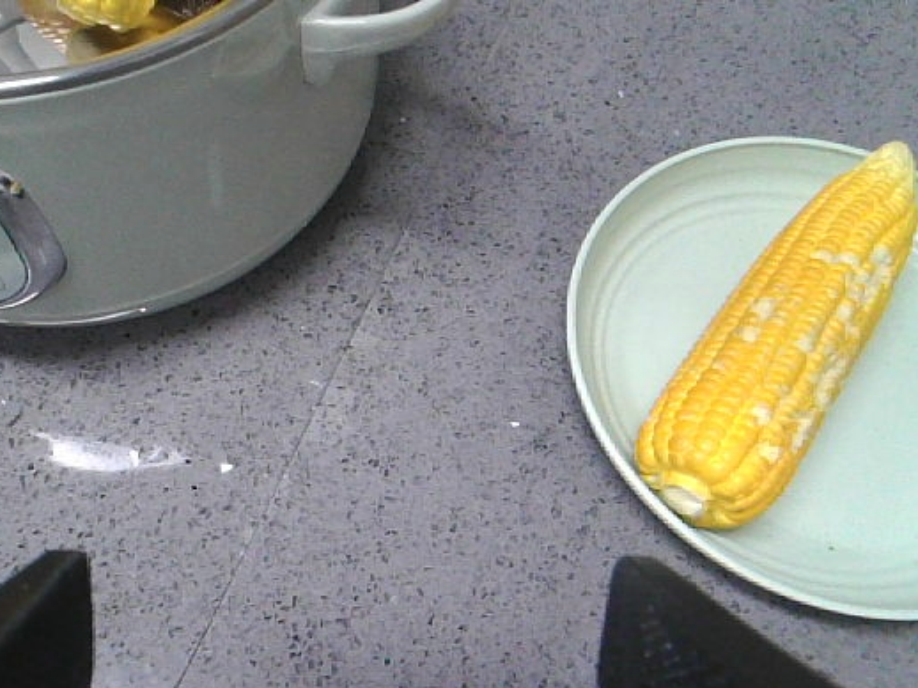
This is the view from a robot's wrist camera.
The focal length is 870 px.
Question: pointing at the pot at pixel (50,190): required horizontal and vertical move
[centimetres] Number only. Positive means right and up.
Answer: (-8.9, 3.7)

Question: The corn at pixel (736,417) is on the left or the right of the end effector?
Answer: right

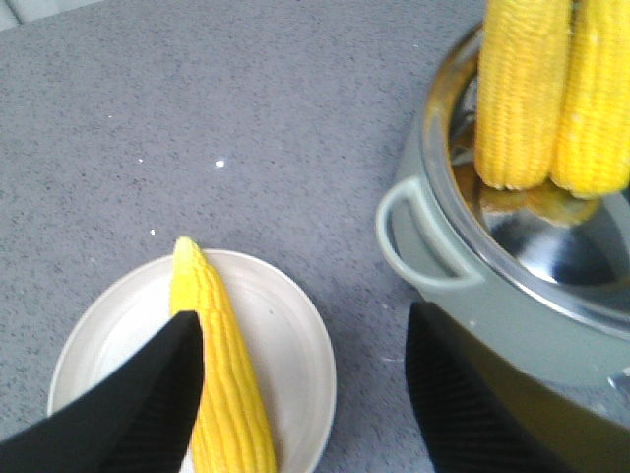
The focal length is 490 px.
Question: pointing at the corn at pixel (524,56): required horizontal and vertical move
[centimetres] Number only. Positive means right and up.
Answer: (12.8, 5.2)

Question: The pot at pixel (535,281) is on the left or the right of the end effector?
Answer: right

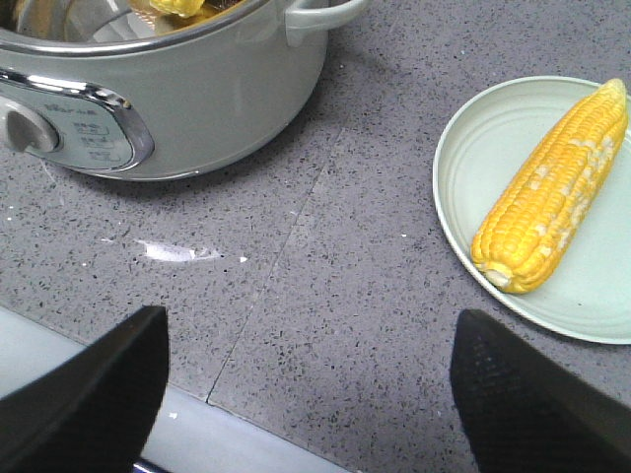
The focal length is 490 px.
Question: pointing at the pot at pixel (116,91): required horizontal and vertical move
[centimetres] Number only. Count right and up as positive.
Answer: (-10.0, 4.5)

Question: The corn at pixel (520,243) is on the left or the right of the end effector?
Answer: right

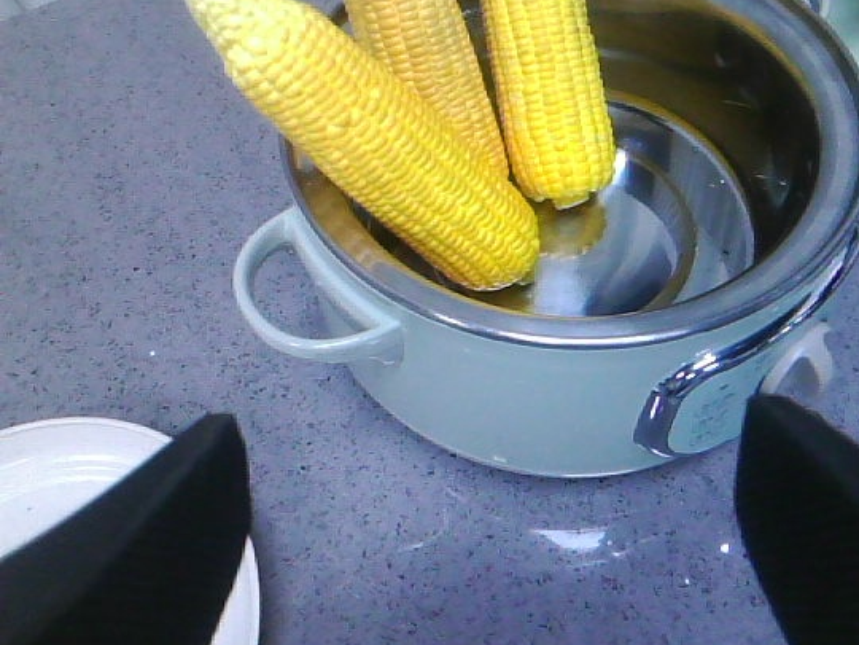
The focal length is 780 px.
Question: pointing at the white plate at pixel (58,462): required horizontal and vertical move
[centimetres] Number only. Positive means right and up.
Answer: (-19.6, -14.9)

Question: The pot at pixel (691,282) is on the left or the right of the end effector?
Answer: right

